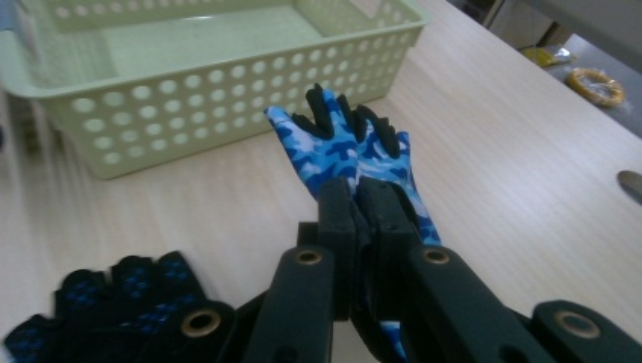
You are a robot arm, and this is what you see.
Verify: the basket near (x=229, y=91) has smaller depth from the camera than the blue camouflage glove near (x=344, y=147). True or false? false
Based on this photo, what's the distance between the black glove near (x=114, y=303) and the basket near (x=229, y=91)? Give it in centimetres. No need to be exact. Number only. 14
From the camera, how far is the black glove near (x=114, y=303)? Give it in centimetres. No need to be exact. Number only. 18
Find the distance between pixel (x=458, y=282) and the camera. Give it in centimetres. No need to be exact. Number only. 6
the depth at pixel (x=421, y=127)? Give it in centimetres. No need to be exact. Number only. 32
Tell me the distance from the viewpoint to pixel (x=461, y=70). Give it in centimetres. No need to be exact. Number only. 40
